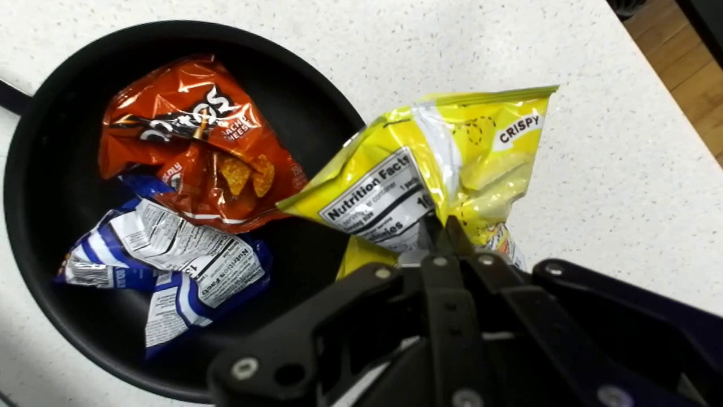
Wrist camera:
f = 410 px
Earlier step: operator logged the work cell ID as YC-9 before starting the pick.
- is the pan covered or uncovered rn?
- Uncovered, no lid on it
- Would you say the spot at (307, 141) is behind the yellow chip bag at (480, 141), depth-wise, from the camera's view?
- Yes.
- Camera distance of the spot at (382, 24)?
- Approx. 0.314 m.
- Let me know the depth of the pan at (317, 113).
- Approx. 0.322 m.
- Camera-wise, the spot at (527, 329) or the spot at (517, 158), which is closer?
- The spot at (527, 329).
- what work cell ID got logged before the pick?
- The logged work cell ID was YC-9.
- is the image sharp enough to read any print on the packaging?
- Yes, larger print like the Nutrition Facts heading is readable, though the fine print is not.
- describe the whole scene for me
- A black pan sits on a speckled white countertop with a red Doritos bag and a crumpled blue and white bag inside it. A black gripper is at the bottom of the view with a yellow snack bag at its jaws, by the pan's right edge. A bit of wood flooring shows in the top right corner.
